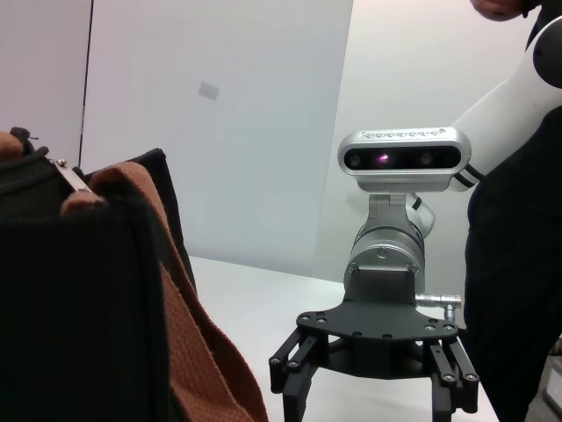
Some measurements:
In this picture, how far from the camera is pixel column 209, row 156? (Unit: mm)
Pixel column 209, row 156 appears at a camera distance of 873 millimeters.
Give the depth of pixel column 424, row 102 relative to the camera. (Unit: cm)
Seen from the camera, pixel column 424, row 102 lies at a depth of 168.5 centimeters.
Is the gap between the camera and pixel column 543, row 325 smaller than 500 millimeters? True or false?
false
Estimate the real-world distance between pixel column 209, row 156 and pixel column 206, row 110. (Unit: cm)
Measured point to point, pixel column 209, row 156 and pixel column 206, row 110 are 7.5 centimeters apart.
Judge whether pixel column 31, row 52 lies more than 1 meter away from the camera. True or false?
false
